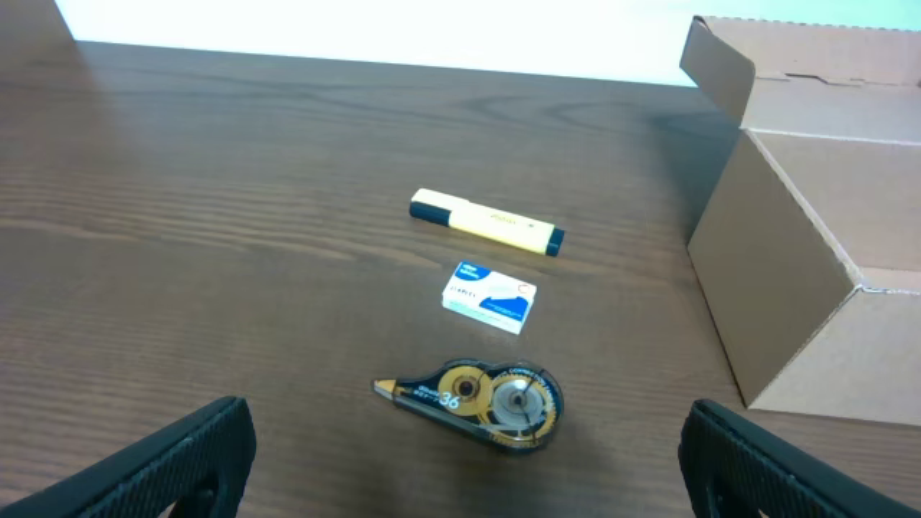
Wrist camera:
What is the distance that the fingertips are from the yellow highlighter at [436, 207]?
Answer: Approximately 26.6 centimetres.
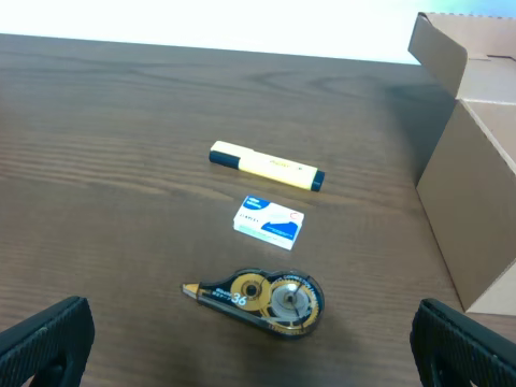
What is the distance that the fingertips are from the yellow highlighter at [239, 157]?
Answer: Approximately 26.3 centimetres.
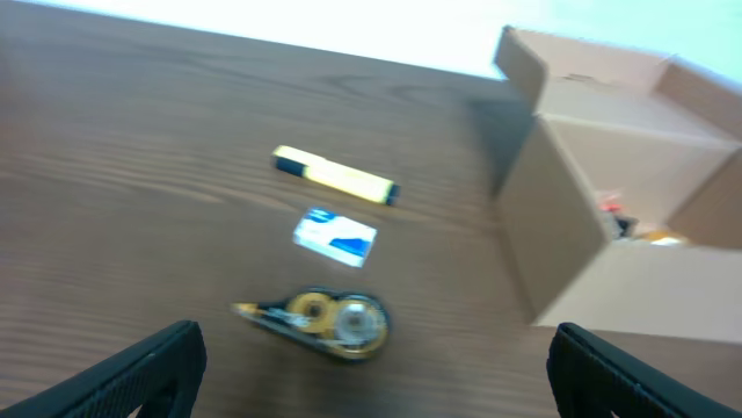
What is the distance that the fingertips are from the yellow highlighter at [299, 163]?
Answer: Approximately 26.7 centimetres.
